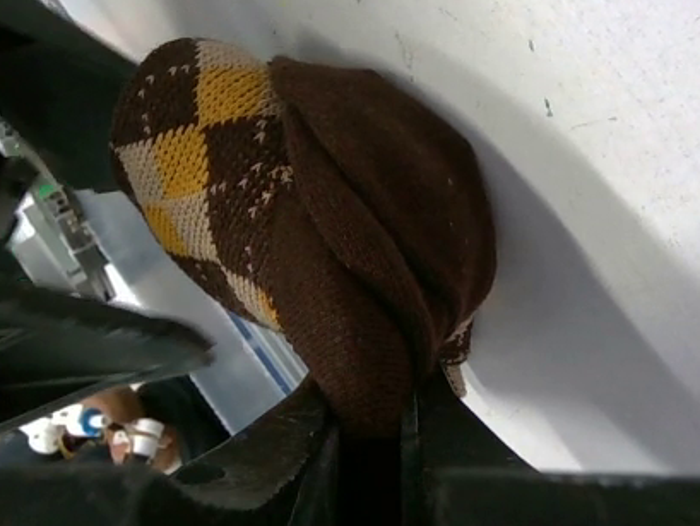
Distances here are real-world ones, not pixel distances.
Input: need distance pixel x=12, y=160 to pixel x=514, y=442
No need to be exact.
Output: Roughly 172 mm.
Input: Less than 50 mm between the lens and pixel x=560, y=62? Reply YES or NO.
Output: NO
Input: What depth does the camera see pixel x=683, y=95 at? No need to be exact.
Output: The depth is 82 mm.
Input: Does pixel x=129, y=376 appear closer to the camera than pixel x=616, y=173 in this picture? Reply YES or NO.
Output: NO
Input: Depth comparison between pixel x=687, y=463 and pixel x=514, y=442: which is farther?
Output: It would be pixel x=514, y=442.
Input: please estimate depth for pixel x=12, y=160
No need to be exact.
Output: Its depth is about 214 mm.
Input: Measure how far pixel x=683, y=95 and pixel x=560, y=62 are from each other. No need to be exact.
Output: About 20 mm apart.
